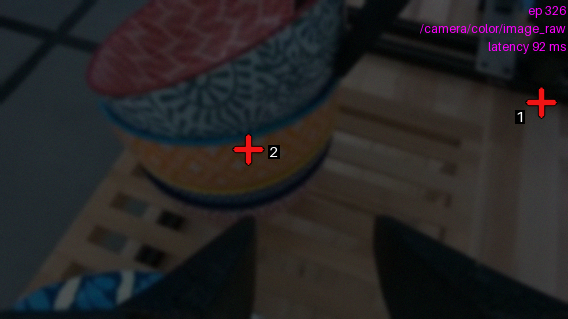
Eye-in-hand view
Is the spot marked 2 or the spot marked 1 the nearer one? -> The spot marked 2.
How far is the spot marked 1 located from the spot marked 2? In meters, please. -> 0.548m.
